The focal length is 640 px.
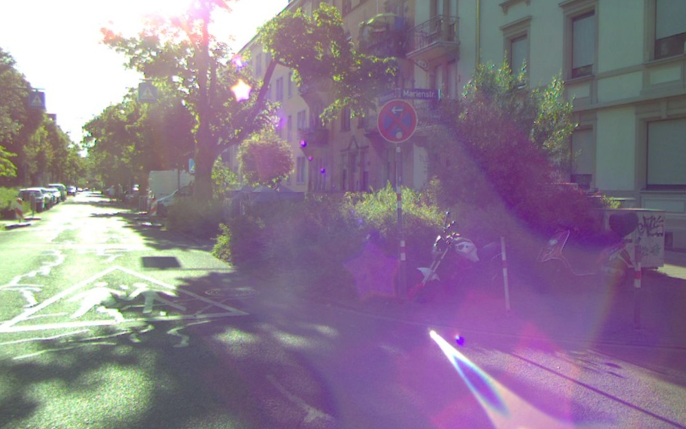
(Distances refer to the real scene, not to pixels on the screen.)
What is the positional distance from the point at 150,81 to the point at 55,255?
17.0 meters

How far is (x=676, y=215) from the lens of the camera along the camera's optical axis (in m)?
16.1

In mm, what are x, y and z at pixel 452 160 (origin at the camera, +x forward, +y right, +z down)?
(11552, 1989, -938)

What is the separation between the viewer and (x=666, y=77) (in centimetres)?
1630

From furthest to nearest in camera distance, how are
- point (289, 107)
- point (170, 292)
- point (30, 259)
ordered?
point (289, 107), point (30, 259), point (170, 292)

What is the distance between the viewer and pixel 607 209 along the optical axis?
1020 centimetres

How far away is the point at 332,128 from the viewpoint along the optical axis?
1553 inches

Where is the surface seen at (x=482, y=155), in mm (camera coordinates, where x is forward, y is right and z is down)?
(11624, 2540, -1037)

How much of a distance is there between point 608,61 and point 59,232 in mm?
16490

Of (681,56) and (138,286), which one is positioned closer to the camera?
(138,286)

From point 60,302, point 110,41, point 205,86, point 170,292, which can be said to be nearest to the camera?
point 60,302

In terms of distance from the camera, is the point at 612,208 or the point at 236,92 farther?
the point at 236,92

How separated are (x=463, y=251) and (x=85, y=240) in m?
10.7

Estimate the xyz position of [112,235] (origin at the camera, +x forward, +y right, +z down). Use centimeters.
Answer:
(1745, -630, 53)

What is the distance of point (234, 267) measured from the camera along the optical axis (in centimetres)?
1179

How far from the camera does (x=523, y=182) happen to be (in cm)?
1169

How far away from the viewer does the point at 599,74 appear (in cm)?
1851

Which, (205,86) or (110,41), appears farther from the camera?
(205,86)

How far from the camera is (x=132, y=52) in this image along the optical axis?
24.2m

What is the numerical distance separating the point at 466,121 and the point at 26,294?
7.72m

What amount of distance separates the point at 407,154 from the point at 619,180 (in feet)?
42.5

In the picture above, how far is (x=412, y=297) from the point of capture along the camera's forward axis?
350 inches

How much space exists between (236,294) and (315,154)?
33691 mm
